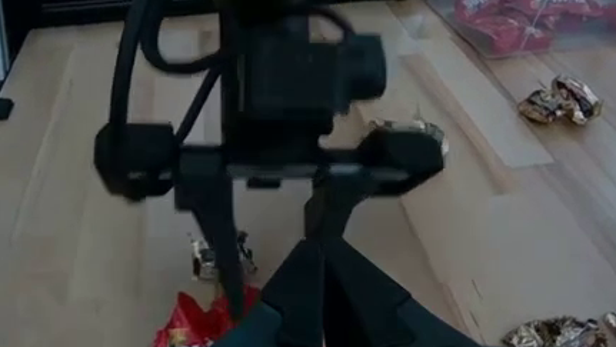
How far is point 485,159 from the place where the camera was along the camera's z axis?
15.09 inches

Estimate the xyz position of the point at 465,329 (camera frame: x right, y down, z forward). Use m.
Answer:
(0.090, 0.090, 0.276)

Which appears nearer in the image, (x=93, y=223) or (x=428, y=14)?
(x=93, y=223)

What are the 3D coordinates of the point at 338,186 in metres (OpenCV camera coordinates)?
(0.015, 0.007, 0.247)

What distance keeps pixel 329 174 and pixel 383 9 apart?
386 millimetres

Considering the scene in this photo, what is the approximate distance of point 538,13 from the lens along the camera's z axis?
474mm

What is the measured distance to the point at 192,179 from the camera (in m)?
0.22

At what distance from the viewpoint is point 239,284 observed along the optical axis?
23.5 cm

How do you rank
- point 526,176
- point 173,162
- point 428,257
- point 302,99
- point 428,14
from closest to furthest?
point 302,99 < point 173,162 < point 428,257 < point 526,176 < point 428,14

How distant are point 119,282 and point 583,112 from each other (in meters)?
0.39

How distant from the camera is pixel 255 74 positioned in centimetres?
19.9

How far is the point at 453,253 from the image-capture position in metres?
0.32

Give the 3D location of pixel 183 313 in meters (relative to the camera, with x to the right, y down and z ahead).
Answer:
(-0.071, 0.080, 0.259)

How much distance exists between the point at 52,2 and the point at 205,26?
0.19 m

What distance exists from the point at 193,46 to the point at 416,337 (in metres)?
0.48

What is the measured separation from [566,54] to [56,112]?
0.51 meters

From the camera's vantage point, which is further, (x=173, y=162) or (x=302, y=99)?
(x=173, y=162)

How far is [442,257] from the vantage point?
0.31 m

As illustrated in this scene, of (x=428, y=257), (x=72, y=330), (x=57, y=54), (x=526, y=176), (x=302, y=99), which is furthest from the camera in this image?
(x=57, y=54)

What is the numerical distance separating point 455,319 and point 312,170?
0.404ft

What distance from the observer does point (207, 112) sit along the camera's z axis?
41.2cm

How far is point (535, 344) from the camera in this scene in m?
0.26

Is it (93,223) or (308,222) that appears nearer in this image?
(308,222)
